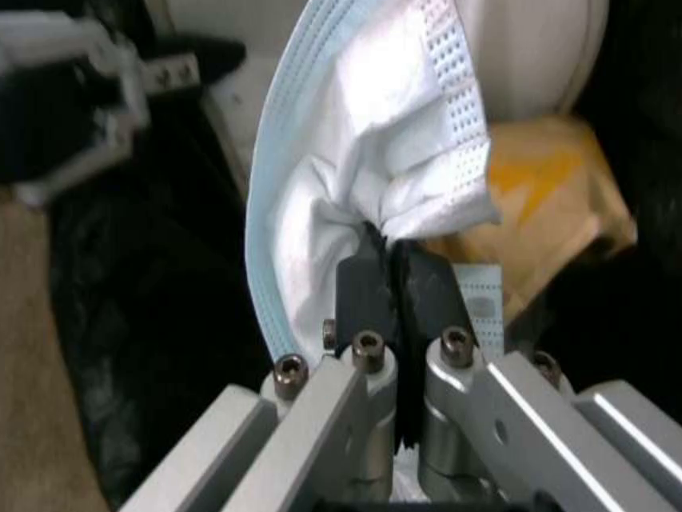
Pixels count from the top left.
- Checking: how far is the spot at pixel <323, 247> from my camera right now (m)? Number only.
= 0.130
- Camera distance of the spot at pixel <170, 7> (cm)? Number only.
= 21.4
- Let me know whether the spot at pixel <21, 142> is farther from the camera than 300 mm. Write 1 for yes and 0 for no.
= 0
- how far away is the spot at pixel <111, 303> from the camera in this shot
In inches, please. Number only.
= 7.6
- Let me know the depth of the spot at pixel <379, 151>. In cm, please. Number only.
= 12.4
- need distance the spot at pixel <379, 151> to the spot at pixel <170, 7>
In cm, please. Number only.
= 15.9
